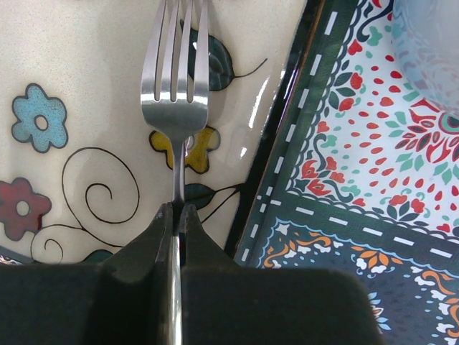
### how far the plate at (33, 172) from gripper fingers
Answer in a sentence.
I'd put it at 90 mm.

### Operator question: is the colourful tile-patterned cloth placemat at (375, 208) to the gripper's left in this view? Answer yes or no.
No.

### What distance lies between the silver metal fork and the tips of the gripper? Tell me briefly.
53 mm in a straight line.

